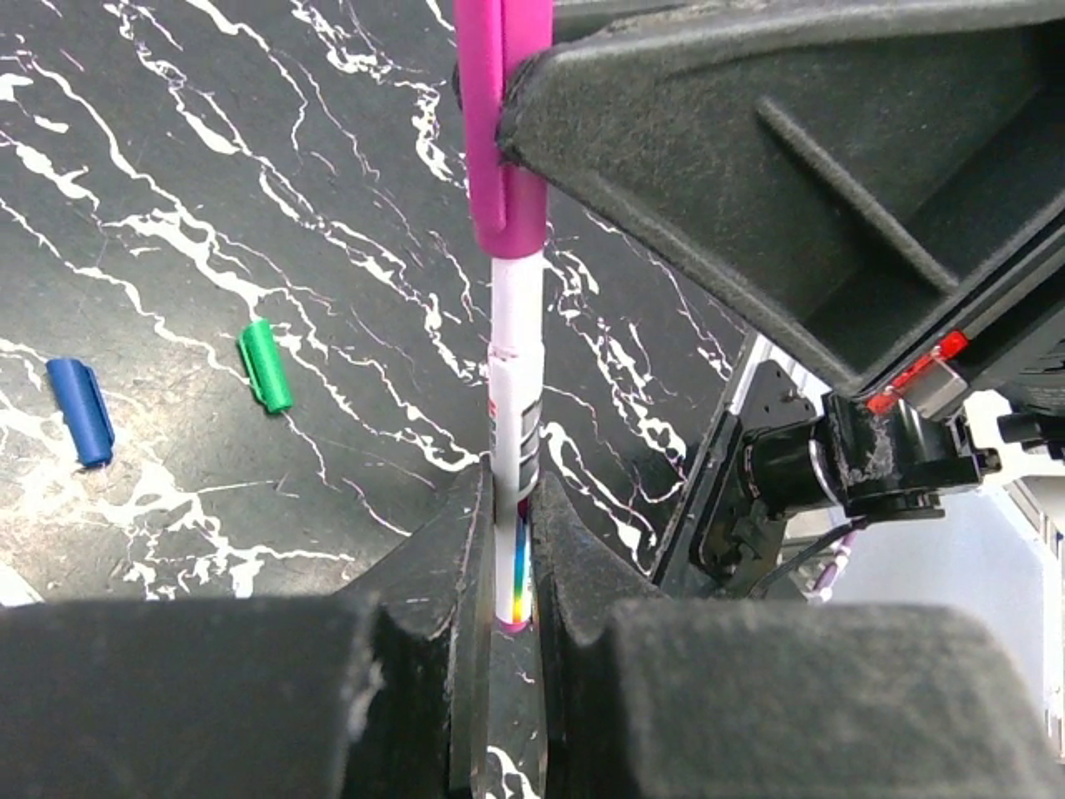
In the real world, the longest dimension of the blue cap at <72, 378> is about 0.043m.
